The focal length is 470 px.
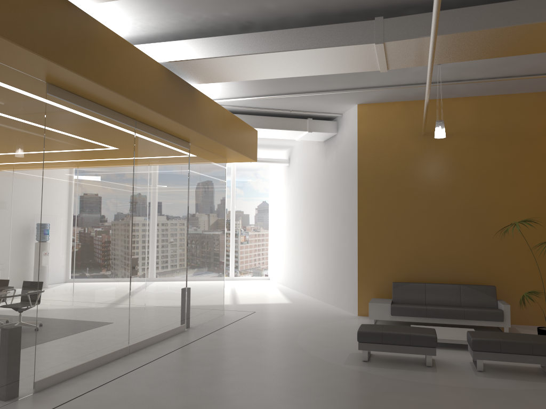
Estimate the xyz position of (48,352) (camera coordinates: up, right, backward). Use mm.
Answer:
(-1596, -2424, -5099)

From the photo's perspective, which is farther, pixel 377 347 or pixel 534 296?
pixel 534 296

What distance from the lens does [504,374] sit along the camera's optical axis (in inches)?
227

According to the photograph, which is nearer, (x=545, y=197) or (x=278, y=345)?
(x=278, y=345)

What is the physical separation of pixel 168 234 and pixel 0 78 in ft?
12.0

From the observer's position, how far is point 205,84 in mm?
8965

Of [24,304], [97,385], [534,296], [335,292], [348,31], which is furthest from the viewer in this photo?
[335,292]

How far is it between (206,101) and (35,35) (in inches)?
148

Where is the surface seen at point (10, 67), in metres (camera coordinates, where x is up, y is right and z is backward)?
(1.35, -2.58, -4.64)

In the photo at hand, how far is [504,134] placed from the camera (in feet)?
30.6

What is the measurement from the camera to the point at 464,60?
20.9 ft

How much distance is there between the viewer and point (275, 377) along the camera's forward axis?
5.52 metres

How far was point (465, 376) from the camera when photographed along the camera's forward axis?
18.5 ft

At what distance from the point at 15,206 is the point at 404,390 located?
4470 mm

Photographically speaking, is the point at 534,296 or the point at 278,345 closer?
the point at 278,345

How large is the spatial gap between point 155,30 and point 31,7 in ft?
8.19

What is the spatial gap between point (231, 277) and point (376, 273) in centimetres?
846

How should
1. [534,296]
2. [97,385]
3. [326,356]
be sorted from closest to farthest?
[97,385], [326,356], [534,296]

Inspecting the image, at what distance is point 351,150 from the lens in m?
10.4

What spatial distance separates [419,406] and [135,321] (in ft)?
13.1

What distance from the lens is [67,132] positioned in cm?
541

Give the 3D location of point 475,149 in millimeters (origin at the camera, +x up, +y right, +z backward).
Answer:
(1092, 4044, -9449)

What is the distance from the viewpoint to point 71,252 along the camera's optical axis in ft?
17.9
